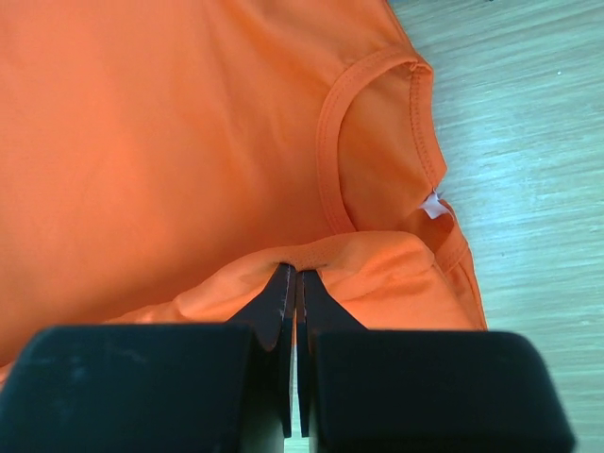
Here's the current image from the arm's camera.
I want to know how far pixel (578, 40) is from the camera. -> 8.2 inches
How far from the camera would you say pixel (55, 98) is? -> 11.1 inches
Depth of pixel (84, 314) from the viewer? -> 13.8 inches
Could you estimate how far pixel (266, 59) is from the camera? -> 9.6 inches
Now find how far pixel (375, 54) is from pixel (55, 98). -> 9.6 inches
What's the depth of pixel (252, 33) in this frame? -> 9.4 inches
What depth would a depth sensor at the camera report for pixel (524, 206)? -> 9.6 inches
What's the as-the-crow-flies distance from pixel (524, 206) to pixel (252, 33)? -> 8.4 inches
